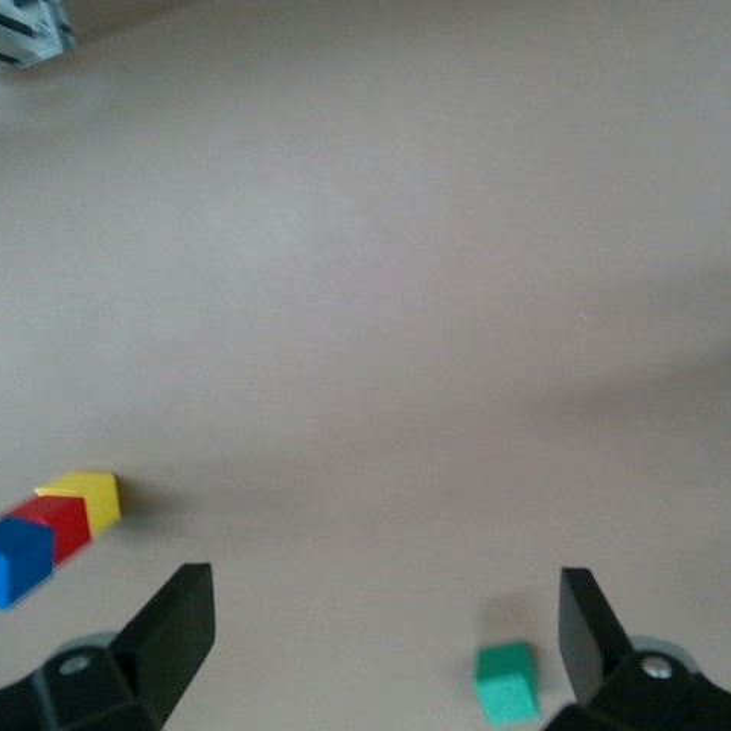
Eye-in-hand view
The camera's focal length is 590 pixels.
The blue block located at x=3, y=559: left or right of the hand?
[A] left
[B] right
[A]
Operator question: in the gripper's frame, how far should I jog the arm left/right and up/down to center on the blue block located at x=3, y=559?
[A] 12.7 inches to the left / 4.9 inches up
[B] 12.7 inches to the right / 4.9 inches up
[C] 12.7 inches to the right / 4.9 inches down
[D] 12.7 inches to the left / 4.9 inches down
[D]
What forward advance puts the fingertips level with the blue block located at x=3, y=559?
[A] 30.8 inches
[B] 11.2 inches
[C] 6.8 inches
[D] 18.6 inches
[B]
